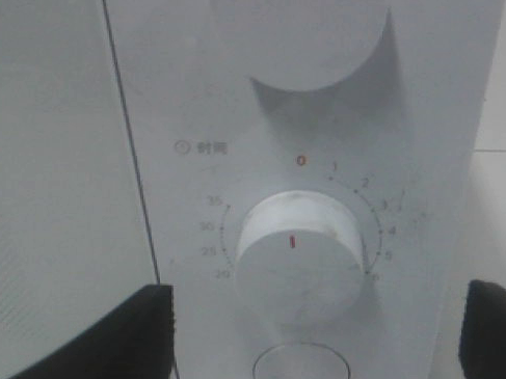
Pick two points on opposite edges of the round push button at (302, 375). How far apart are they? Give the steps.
Physical span ≈ 3.5 cm
Edges: (254, 375), (348, 375)
Span in the image = 348 − 254 = 94 px
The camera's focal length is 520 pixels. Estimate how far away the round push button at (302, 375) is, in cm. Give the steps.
Depth = focal length × physical span / span in the image = 520 × 3.5 / 94 = 19.4 cm
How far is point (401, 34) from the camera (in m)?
0.128
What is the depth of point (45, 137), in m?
0.145
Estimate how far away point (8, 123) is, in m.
0.143
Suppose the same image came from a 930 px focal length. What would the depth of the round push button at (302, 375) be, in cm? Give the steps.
Depth = focal length × physical span / span in the image = 930 × 3.5 / 94 = 34.6 cm
